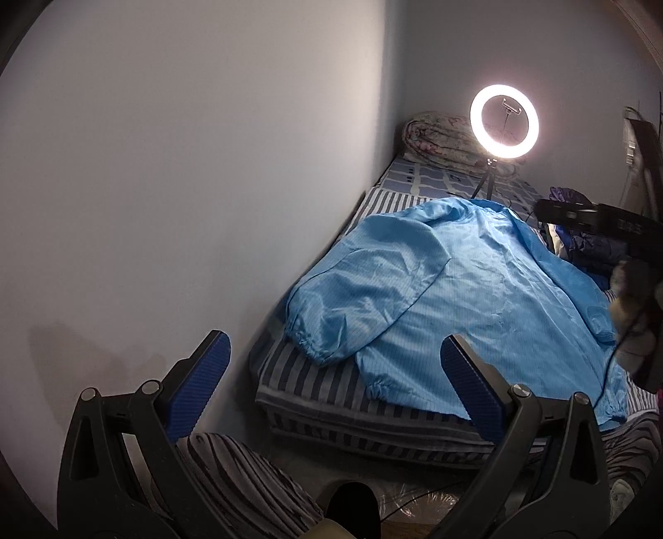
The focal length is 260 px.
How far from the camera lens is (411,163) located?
1.269 m

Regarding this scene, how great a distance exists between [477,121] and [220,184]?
2.726ft

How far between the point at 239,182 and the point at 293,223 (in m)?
0.151

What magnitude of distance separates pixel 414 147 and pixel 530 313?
44.42 inches

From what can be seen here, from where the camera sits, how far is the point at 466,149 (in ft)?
3.833

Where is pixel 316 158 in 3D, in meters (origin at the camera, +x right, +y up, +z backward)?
(-0.028, 0.178, -0.412)

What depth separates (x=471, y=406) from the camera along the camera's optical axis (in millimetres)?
74

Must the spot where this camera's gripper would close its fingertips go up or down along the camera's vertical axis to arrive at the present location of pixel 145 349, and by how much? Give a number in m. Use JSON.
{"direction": "down", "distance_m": 0.041}

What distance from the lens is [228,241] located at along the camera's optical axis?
10.12 inches

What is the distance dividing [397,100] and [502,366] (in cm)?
122.5

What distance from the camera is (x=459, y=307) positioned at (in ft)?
1.364

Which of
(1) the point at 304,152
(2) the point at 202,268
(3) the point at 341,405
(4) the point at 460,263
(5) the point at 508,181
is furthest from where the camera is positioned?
(5) the point at 508,181

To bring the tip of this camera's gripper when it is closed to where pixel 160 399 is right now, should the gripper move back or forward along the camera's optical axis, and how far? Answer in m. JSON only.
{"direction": "back", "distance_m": 0.072}

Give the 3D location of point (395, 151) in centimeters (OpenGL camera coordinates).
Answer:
(35.4, 62.8, -132.3)

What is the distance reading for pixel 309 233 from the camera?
1.532 feet

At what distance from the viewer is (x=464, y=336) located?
0.363 m

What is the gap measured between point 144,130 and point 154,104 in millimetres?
21

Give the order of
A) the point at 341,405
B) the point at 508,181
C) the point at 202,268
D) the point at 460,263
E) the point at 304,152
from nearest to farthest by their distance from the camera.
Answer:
the point at 202,268 < the point at 341,405 < the point at 304,152 < the point at 460,263 < the point at 508,181

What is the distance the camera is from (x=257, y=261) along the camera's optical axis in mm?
323

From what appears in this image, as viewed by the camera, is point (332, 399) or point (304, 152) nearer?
point (332, 399)

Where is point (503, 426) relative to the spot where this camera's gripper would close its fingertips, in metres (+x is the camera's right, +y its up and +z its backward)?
(0.053, -0.016, 0.077)

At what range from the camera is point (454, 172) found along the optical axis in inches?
49.13

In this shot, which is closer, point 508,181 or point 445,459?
point 445,459

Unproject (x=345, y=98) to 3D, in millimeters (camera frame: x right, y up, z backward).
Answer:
(26, 346, -462)

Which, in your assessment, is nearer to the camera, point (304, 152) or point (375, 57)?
point (304, 152)

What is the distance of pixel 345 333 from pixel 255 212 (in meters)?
0.204

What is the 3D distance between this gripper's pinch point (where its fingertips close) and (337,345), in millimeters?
215
